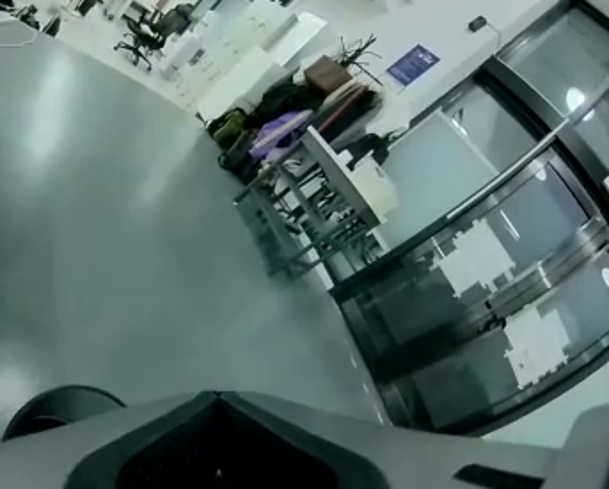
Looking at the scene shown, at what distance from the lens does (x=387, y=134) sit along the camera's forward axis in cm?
225.3

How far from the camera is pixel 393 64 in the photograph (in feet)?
8.067

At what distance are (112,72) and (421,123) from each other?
2843 millimetres

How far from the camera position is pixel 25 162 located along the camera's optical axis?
0.588 metres

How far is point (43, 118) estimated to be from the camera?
754 millimetres

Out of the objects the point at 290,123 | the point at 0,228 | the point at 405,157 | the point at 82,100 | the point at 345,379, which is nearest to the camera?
the point at 0,228

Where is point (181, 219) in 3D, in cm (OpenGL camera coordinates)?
(-60.6, 13.4, -125.5)

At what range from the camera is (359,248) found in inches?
105.41

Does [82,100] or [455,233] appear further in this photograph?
[455,233]

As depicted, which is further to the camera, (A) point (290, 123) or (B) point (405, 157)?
(B) point (405, 157)

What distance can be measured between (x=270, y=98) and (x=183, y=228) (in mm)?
1620

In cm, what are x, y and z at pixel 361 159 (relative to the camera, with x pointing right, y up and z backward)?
(47.4, 68.2, -223.2)

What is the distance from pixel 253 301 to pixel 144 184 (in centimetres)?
83.0

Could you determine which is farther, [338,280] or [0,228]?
[338,280]

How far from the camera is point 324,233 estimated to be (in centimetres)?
165.2

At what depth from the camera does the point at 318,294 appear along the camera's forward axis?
2354 mm

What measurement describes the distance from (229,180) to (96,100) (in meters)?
1.213

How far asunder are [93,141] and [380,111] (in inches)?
85.36

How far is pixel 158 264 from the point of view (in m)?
0.930

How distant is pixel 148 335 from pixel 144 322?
0.145ft

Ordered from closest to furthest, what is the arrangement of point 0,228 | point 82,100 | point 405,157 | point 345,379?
point 0,228
point 82,100
point 345,379
point 405,157

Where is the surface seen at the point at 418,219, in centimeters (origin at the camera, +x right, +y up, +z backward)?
(102.8, 22.5, -251.0)

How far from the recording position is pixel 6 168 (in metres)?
0.508
